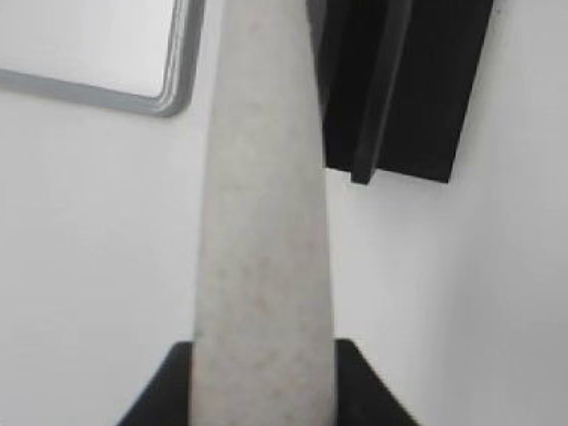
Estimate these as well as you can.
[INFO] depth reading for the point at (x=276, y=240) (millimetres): 93
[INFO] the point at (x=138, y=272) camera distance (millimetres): 325
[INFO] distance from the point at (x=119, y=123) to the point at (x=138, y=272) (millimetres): 65
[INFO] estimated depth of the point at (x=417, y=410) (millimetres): 313
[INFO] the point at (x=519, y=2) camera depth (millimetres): 287
